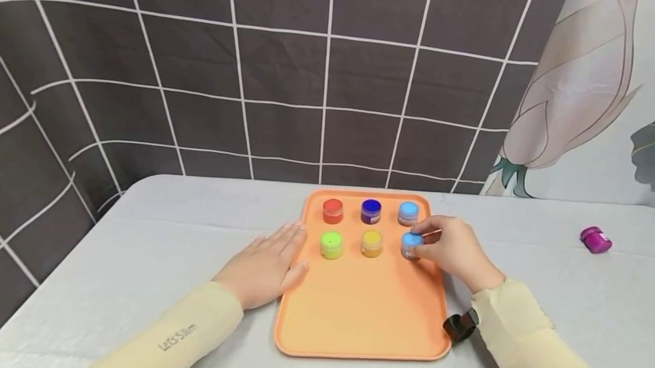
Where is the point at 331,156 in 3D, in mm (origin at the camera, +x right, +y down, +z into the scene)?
(8, -53, 639)

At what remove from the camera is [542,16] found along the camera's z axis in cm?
42.1

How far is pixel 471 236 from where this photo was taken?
0.45m

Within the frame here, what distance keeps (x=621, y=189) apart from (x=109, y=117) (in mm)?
895

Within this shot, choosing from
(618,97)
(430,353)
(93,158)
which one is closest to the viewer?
(430,353)

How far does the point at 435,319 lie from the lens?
0.48 m

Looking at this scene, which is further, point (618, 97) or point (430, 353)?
point (618, 97)

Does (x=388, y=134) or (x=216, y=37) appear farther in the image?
(x=388, y=134)

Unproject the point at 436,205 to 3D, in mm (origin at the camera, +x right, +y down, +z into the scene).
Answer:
(197, 44, 643)

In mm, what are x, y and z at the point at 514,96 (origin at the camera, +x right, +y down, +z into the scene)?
(284, -146, 507)

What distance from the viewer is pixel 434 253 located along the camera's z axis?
47.8 centimetres

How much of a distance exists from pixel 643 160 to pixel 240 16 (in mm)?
717

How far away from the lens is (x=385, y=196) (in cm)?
65.4

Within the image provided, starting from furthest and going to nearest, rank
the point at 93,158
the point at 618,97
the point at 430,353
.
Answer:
the point at 93,158 → the point at 618,97 → the point at 430,353

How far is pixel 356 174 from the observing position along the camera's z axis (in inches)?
26.08

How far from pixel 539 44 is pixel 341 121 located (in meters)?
0.32

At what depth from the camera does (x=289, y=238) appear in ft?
1.85

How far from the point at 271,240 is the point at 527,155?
454mm

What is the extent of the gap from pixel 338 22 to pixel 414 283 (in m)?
0.42

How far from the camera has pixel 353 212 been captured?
630 mm

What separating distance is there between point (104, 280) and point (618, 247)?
2.554ft

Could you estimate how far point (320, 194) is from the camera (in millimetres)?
656
